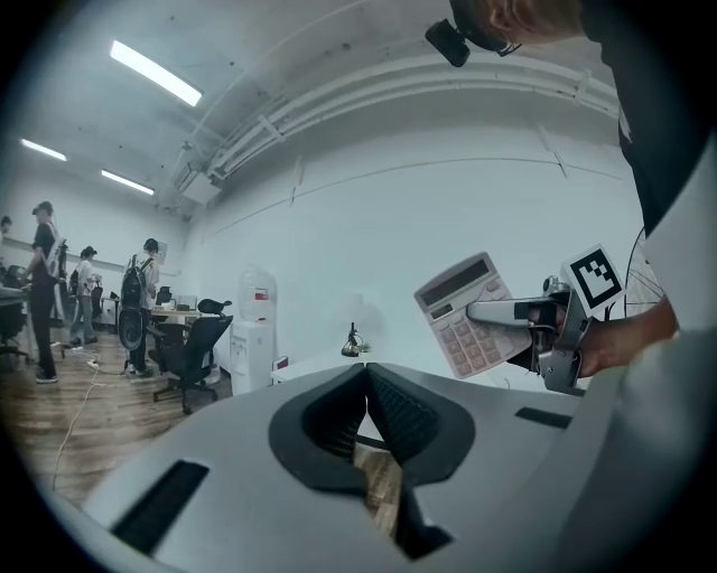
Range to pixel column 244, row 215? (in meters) 2.027
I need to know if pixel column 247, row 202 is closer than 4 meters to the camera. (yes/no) Yes.
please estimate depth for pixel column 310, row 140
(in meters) 1.760
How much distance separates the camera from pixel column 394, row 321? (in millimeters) 1062
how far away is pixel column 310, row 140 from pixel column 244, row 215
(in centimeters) 136.6
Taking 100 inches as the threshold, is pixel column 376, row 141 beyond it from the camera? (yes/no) No.
